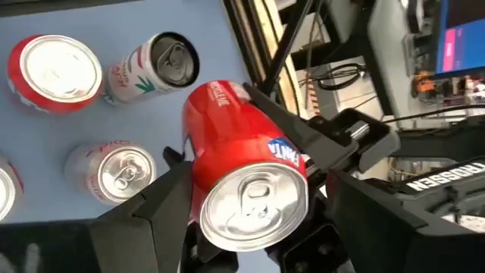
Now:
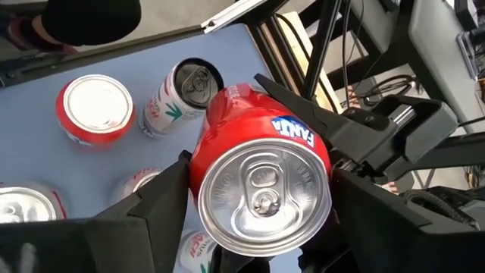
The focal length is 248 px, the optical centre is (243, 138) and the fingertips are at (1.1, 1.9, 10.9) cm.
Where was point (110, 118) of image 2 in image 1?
[76, 87]
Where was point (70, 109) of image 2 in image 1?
[28, 71]
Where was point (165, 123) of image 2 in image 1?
[132, 94]
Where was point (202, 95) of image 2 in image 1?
[178, 72]
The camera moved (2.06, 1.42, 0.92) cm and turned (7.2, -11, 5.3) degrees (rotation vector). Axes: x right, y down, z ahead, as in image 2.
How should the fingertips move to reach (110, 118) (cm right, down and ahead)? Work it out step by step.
In image 1: (76, 87)
Lens distortion: small
Without the rotation = (76, 87) rotated by (-7.2, 11, -5.3) degrees = (137, 134)
Parallax in x = 137 - 110 = 27 px
Pixels from centre = 137 - 243 = -106 px
Depth = (focal length × move right - pixels from centre × move ahead) / parallax = (248 × 2.06 - (-106) × 0.92) / 27 = (510.88 - (-97.52)) / 27 = 608.4 / 27 = 22.5 cm
Right of the camera ≈ -12.3 cm
Down from the camera ≈ -1.8 cm
Offset = (right, down, depth) - fingertips = (-12.3, -1.8, 22.5) - (1.1, 1.9, 10.9) = (-13.4, -3.7, 11.6) cm
If I closed now, would that point be between the fingertips? no
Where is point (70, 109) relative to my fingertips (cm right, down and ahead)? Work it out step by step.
In image 1: (28, 71)
Lens distortion: small
Without the rotation = (28, 71) rotated by (-7.2, 11, -5.3) degrees = (100, 125)
Parallax in x = 100 - 70 = 30 px
Pixels from centre = 100 - 243 = -143 px
Depth = (focal length × move right - pixels from centre × move ahead) / parallax = (248 × 2.06 - (-143) × 0.92) / 30 = (510.88 - (-131.56)) / 30 = 642.44 / 30 = 21.4 cm
Right of the camera ≈ -15.2 cm
Down from the camera ≈ -2.5 cm
Offset = (right, down, depth) - fingertips = (-15.2, -2.5, 21.4) - (1.1, 1.9, 10.9) = (-16.3, -4.4, 10.5) cm
If I closed now, would that point be between the fingertips? no
